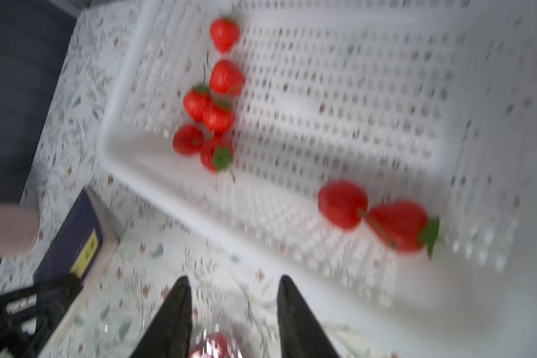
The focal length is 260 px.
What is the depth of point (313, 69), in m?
0.29
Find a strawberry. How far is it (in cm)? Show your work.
Position in the image: (229, 79)
Edges: (212, 73), (244, 83)
Span in the image = √((244 − 212)² + (83 − 73)²) = 34 px
True span ≈ 4.1 cm
Depth = focal length × true span / span in the image = 260 × 4.1 / 34 = 31.4 cm
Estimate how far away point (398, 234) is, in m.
0.20
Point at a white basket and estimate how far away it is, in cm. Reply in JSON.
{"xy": [425, 52], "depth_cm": 23.7}
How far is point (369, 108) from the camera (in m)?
0.25
